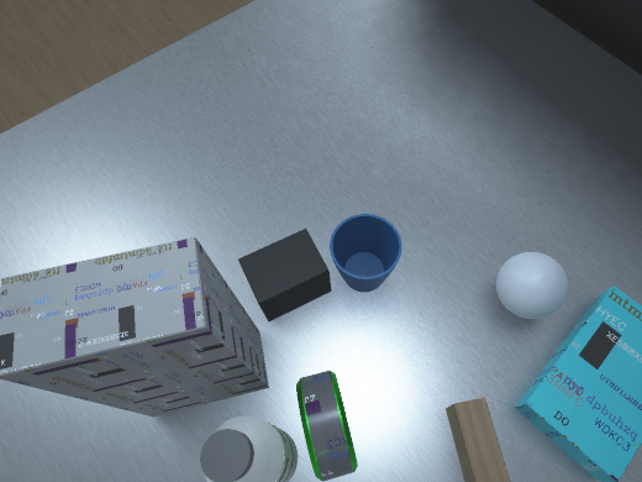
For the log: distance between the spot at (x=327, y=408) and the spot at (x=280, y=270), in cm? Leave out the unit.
13.9
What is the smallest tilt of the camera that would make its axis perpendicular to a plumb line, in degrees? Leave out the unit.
64
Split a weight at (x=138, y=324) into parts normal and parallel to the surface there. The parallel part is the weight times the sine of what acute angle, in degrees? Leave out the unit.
0
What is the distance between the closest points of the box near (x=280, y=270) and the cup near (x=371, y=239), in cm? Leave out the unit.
0.8
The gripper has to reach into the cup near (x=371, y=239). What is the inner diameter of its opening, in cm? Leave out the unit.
6.4
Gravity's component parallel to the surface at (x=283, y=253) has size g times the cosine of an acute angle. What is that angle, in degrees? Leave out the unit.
90
